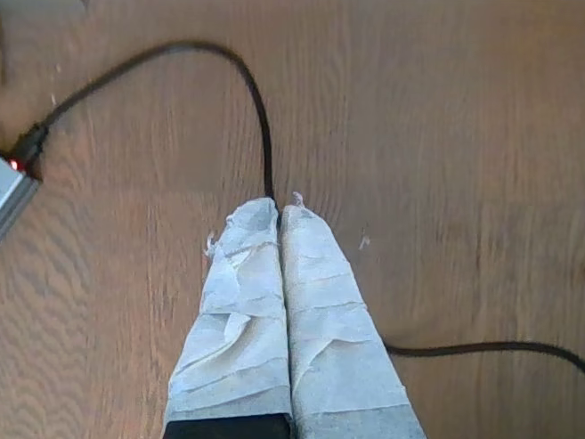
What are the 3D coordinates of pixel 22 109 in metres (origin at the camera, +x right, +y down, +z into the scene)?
(-0.293, -0.121, 0.603)

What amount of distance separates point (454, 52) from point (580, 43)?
13.0 cm

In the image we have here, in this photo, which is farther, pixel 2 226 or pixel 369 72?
pixel 369 72

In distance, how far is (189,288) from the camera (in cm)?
60.1

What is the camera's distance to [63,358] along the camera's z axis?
1.918 ft

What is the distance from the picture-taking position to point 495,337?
0.622 metres

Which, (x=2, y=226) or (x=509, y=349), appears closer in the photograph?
(x=2, y=226)

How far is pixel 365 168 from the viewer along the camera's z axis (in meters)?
0.628

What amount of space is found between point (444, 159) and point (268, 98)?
0.196 metres

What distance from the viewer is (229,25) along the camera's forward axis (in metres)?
0.630

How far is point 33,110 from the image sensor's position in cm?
60.4

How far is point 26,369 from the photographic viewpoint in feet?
1.905

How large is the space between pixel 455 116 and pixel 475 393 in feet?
0.948

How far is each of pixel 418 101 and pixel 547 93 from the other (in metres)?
0.133

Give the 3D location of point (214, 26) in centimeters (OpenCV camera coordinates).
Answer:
(-8.6, -20.8, 62.9)

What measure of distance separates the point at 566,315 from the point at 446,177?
0.615 ft

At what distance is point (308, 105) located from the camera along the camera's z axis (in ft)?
2.065

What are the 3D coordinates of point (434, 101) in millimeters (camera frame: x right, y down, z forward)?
(146, -124, 640)

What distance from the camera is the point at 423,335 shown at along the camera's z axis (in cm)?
61.7

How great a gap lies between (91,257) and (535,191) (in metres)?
0.471
